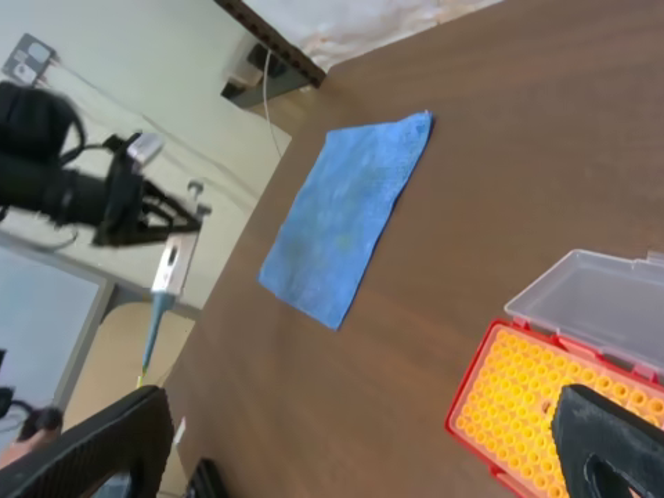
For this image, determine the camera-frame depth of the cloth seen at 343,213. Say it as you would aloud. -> sixty-six centimetres
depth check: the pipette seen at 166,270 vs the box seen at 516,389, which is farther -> the pipette
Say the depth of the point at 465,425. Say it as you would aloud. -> twenty-nine centimetres
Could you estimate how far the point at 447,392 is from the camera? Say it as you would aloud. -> thirty-eight centimetres
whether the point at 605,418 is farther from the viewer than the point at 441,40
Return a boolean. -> false
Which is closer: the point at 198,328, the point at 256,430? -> the point at 256,430
